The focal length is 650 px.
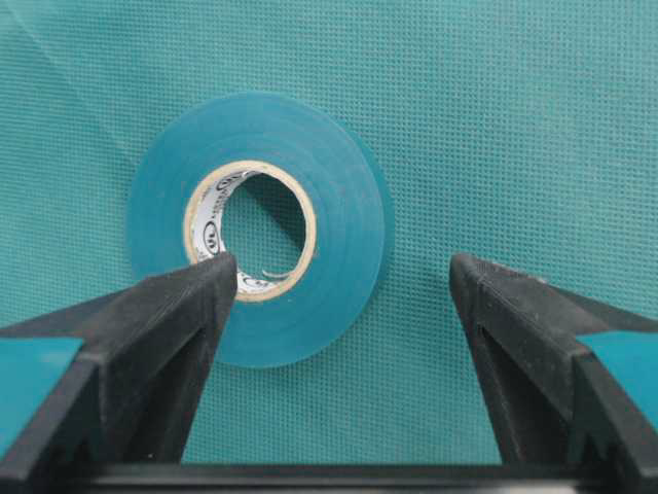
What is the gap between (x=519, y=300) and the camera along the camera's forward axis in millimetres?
121

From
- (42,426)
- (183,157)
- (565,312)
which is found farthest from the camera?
(183,157)

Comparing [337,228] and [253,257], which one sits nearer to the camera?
[337,228]

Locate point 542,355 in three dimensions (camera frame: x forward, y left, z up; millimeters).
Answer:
(105, -36, -18)

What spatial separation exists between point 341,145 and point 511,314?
0.213 ft

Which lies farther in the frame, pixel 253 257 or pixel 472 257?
pixel 253 257

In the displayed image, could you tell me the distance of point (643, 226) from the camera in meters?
0.164

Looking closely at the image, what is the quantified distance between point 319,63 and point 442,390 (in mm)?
97

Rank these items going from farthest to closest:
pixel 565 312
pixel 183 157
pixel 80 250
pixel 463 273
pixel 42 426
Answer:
pixel 80 250
pixel 183 157
pixel 463 273
pixel 565 312
pixel 42 426

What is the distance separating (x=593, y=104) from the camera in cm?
16.5

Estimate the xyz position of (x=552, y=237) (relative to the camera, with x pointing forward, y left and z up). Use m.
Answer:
(0.169, -0.061, 0.001)

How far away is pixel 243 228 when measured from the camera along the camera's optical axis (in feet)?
0.625

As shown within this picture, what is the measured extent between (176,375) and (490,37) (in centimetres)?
11.5

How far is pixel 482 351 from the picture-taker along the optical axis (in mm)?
140

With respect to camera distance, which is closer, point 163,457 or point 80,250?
point 163,457

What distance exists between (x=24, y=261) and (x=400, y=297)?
121 millimetres

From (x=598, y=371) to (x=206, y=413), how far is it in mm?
134

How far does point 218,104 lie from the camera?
0.168 metres

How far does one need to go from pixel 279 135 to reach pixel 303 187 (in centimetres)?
1.5

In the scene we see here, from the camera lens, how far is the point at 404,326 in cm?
18.1

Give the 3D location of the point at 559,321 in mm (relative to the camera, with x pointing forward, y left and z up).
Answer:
(108, -40, -13)

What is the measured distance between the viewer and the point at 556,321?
108 millimetres

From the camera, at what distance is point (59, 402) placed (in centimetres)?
9.0
